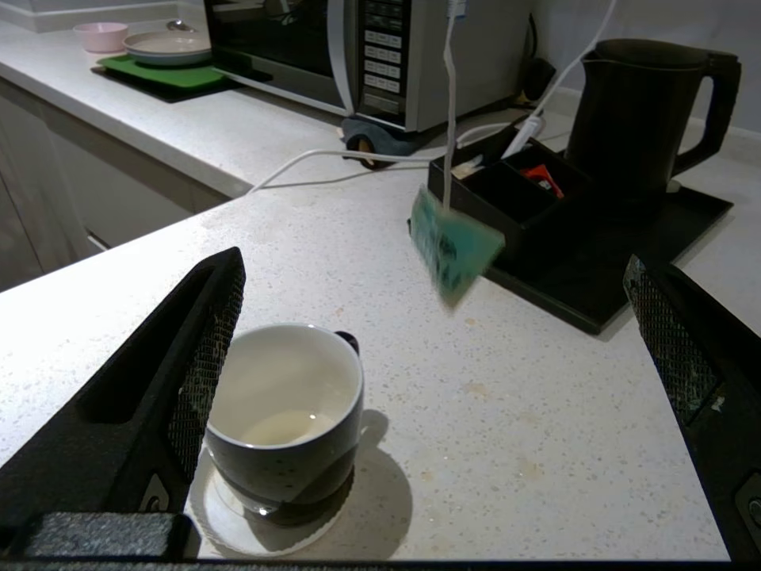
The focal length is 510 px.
If the kettle stays put, which way does the cup go to reach it, right or left?
A: right
B: left
Answer: A
Which lateral direction should the white coaster at (236, 532) be displaced in so that it is horizontally centred in the frame, the camera remaining stationary?
A: left
B: right
Answer: B
What depth direction, closer to the camera or farther from it, takes the cup to the kettle?
A: closer
B: farther
Answer: B
Would carrying the white coaster at (236, 532) to the kettle move it farther from the camera or closer to the camera?
A: closer
B: farther
Answer: B
Up or down in the image: which way must the cup move to reach the white coaster at (236, 532)?
A: up
B: down
Answer: B
Hey, can you tell me if the kettle is wider than 3 in?
A: No
B: Yes
Answer: B
When the kettle is moved to the white coaster at (236, 532), is the motion up or down in the image?
A: up
B: down
Answer: B
